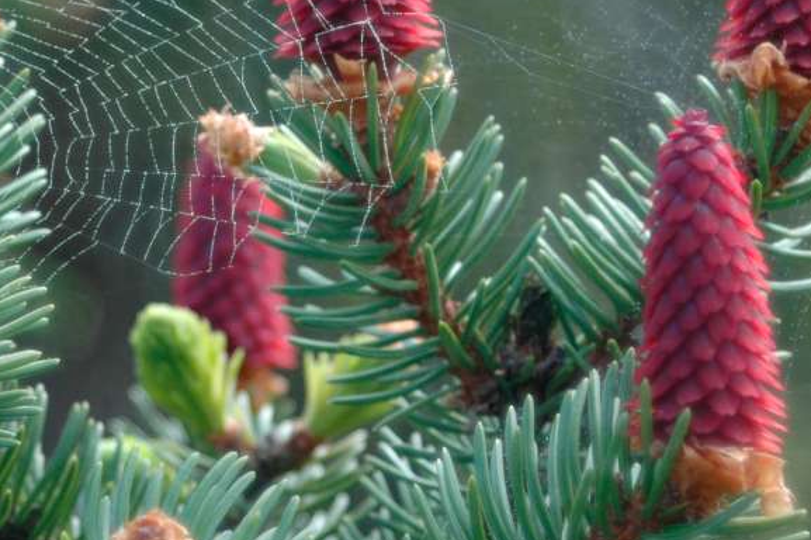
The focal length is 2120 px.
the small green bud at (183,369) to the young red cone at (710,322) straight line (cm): 9.6
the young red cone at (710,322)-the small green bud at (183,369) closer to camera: young red cone
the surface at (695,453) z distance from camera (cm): 22.3
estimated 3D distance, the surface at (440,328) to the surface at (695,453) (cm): 5.0
